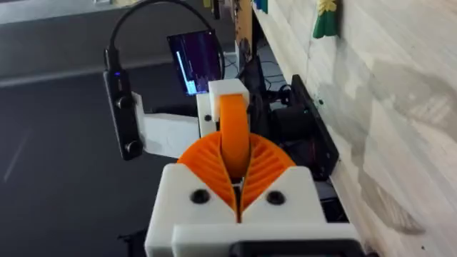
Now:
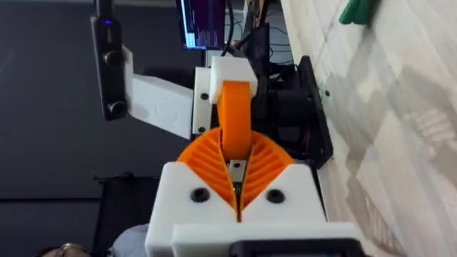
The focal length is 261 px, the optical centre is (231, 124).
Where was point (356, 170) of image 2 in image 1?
[362, 164]
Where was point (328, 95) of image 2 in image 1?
[322, 103]
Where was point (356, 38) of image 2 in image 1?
[332, 48]
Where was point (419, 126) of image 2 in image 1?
[399, 105]
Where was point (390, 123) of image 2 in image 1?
[377, 111]
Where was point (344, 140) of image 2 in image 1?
[345, 140]
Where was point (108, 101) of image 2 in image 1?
[125, 141]
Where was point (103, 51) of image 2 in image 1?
[116, 98]
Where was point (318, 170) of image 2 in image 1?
[330, 176]
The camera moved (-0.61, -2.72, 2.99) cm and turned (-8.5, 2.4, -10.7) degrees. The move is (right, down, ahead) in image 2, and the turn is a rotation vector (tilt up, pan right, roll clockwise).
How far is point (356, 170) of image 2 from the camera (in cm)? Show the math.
In image 1: (362, 164)
Lens distortion: small
Without the rotation = (362, 164) rotated by (8.5, -2.4, 10.7) degrees = (341, 146)
Shift in y = 146 - 170 = -24 px
Pixels from centre = 146 - 124 = 22 px
Depth = (focal length * move down - pixels from centre * move ahead) / shift = (261 * (-2.72) - 22 * 2.99) / (-24) = (-709.92 - 65.78) / (-24) = -775.7 / (-24) = 32.3 cm
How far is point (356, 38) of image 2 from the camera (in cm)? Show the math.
In image 1: (332, 48)
Lens distortion: small
Without the rotation = (332, 48) rotated by (8.5, -2.4, 10.7) degrees = (341, 26)
Shift in x = 341 - 356 = -15 px
Pixels from centre = 341 - 231 = 110 px
Depth = (focal length * move right - pixels from centre * move ahead) / shift = (261 * (-0.61) - 110 * 2.99) / (-15) = (-159.21 - 328.9) / (-15) = -488.11 / (-15) = 32.5 cm
